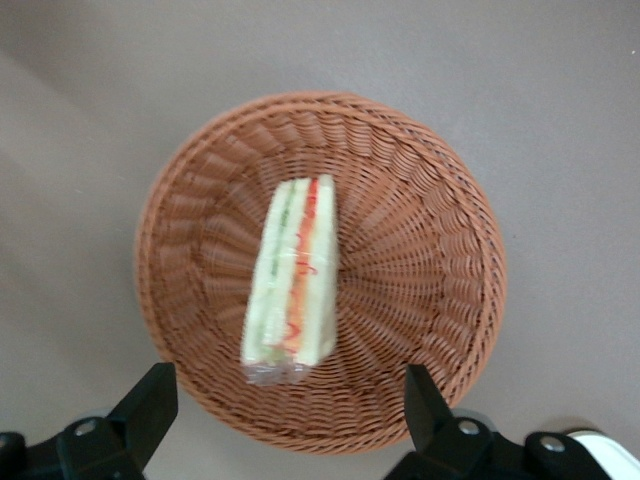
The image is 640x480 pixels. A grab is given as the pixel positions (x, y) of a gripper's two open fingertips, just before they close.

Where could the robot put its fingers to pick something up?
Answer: [[236, 311], [340, 299]]

